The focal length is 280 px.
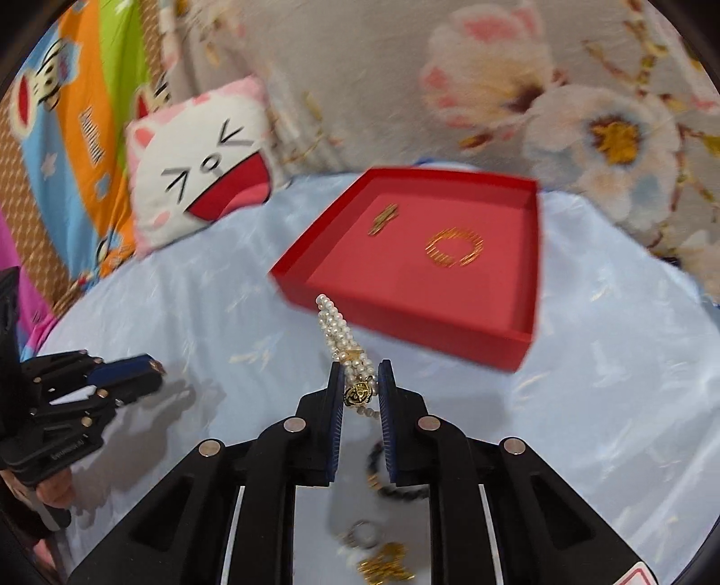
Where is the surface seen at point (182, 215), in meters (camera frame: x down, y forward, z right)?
(-0.170, 0.441, -0.348)

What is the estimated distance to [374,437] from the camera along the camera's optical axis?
7.26 inches

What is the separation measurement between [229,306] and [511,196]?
1.253 ft

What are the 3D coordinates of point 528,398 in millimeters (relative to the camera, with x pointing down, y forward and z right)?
(75, 181, 131)

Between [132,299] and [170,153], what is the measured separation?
289mm

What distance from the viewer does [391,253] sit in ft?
1.037

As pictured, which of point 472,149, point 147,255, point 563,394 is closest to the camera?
point 563,394

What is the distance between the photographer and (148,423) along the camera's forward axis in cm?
19.9

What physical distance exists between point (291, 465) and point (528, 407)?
188 mm

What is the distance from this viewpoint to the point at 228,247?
1.344 ft

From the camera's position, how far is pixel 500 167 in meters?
0.320

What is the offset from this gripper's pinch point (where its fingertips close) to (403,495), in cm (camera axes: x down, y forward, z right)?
(9.0, 2.1, 2.7)

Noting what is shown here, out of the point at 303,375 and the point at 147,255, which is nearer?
the point at 303,375

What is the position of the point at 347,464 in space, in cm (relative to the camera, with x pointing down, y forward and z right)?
(11.3, 17.1, -1.0)

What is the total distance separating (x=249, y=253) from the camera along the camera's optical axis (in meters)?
0.380

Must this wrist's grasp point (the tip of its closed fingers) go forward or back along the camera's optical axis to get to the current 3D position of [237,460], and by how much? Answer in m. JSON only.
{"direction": "back", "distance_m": 0.067}

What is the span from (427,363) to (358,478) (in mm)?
107

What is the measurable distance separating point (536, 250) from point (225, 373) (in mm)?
318

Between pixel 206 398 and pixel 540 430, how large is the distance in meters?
0.284

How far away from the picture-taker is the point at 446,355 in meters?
0.224

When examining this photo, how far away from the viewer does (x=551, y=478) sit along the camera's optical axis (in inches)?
1.85

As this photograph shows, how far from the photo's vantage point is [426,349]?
232mm

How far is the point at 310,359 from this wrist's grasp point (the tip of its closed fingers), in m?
0.123

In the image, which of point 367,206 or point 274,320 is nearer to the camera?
point 274,320

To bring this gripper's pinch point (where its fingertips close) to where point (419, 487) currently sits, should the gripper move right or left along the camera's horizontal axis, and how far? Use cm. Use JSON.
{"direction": "right", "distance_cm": 3.7}

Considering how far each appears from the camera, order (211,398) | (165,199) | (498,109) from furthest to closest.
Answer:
1. (165,199)
2. (498,109)
3. (211,398)
